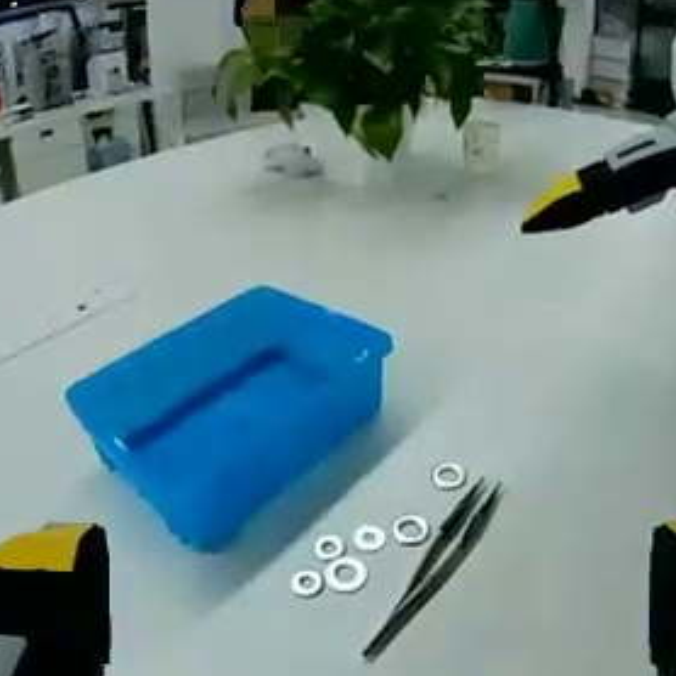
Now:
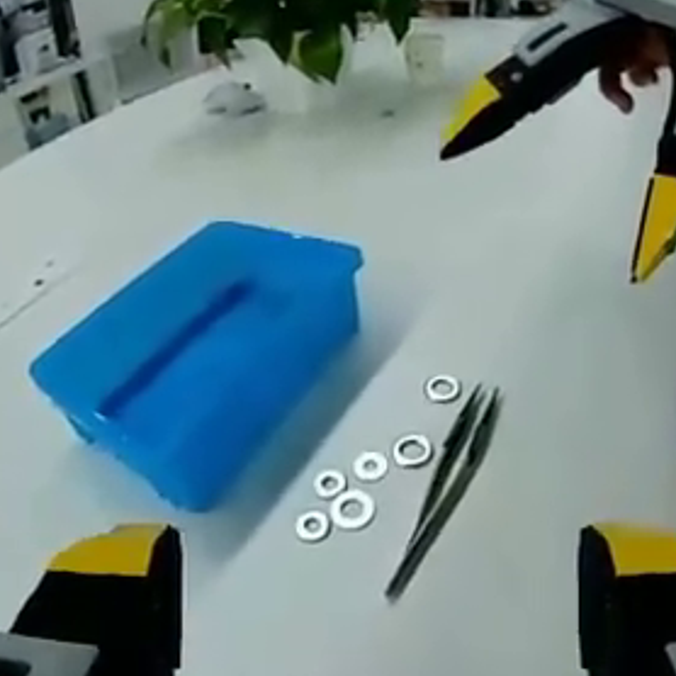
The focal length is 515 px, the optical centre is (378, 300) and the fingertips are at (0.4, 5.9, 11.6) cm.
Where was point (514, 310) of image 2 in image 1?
[531, 410]
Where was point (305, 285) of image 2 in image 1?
[334, 361]
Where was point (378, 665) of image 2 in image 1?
out of view
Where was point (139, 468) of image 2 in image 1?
[157, 503]
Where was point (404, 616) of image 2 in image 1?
[386, 673]
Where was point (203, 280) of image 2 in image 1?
[239, 340]
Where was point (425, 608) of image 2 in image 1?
[407, 667]
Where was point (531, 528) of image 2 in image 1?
[519, 606]
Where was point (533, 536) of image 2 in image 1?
[521, 612]
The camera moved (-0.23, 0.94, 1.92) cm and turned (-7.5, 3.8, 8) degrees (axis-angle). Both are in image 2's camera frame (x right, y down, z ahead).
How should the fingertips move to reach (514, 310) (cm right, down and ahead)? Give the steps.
Same point in image 1: (531, 410)
Lens distortion: too large to triangulate
Estimated depth ≈ 31.7 cm
Right of the camera ≈ 8.6 cm
Down from the camera ≈ 0.6 cm
From the fingertips = (right, down, depth) - fingertips = (8.6, 0.6, 31.7) - (0.4, 5.9, 11.6) = (8.2, -5.3, 20.1) cm
Is that point where the fingertips would close? no
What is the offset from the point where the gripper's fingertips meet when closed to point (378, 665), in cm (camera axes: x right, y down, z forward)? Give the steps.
Same point in image 1: out of view, so can't triangulate
Estimated depth ≈ 15.7 cm
Right of the camera ≈ 0.0 cm
Down from the camera ≈ 13.6 cm
From the fingertips = (right, down, depth) - fingertips = (0.0, 13.6, 15.7) - (0.4, 5.9, 11.6) = (-0.4, 7.7, 4.1) cm
Is that point where the fingertips would close? no
